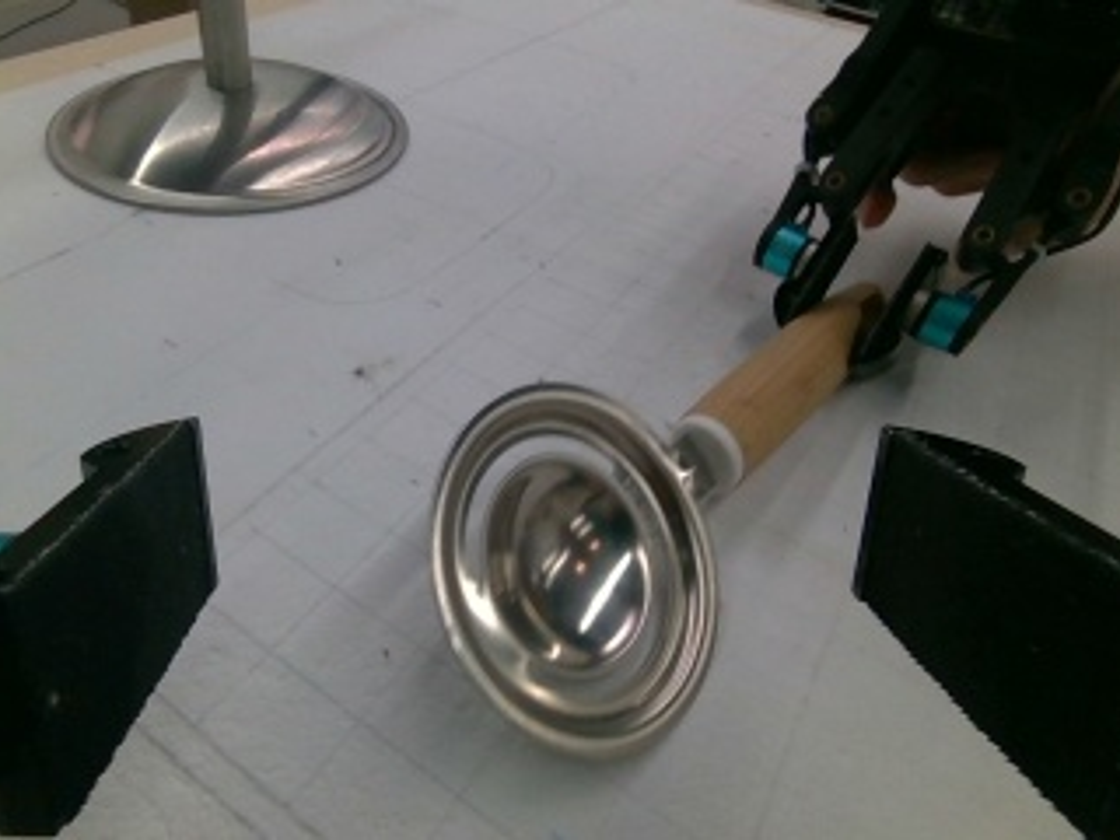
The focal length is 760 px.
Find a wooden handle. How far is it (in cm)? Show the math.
Position in the image: (785, 379)
Opposite edges: (775, 339), (825, 398)
Size in pixels = √((825 − 775)² + (398 − 339)²) = 77 px
True size ≈ 2.1 cm
Depth = focal length × true size ÷ size in pixels = 760 × 2.1 ÷ 77 = 20.7 cm
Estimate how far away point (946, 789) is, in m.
0.14
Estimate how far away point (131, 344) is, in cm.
21.8
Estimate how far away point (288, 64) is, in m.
0.36
